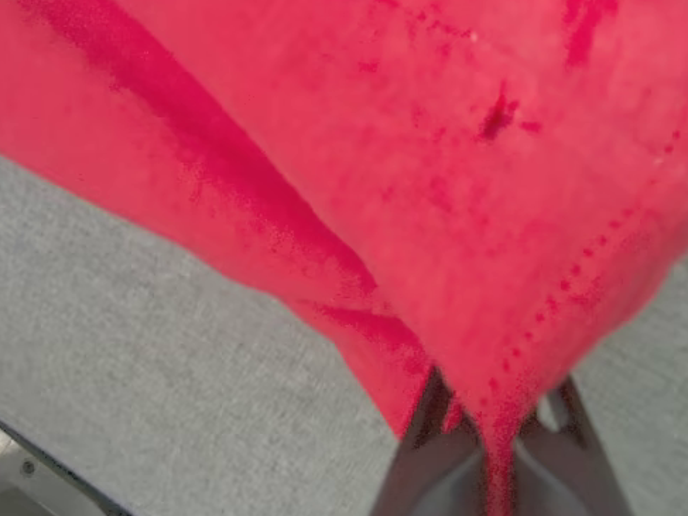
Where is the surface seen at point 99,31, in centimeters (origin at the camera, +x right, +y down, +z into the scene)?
(-5.3, -5.0, 17.0)

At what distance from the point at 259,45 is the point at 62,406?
0.387 ft

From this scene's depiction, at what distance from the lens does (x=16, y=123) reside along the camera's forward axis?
17.8 centimetres

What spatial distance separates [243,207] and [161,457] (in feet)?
0.259

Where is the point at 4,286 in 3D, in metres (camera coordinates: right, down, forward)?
(-0.087, 0.008, 0.201)

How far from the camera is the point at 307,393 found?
0.166 meters

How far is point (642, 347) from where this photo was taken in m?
0.137

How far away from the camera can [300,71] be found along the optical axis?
0.456ft

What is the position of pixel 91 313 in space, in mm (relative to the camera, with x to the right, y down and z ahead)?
(-63, 14, 189)

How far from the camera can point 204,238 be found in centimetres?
15.8

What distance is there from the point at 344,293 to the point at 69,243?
79 mm

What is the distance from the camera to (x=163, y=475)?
0.193m

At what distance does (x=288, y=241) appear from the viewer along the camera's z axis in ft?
0.489

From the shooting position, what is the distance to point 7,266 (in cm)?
19.9

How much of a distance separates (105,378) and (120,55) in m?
0.081

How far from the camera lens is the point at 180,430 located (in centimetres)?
18.5
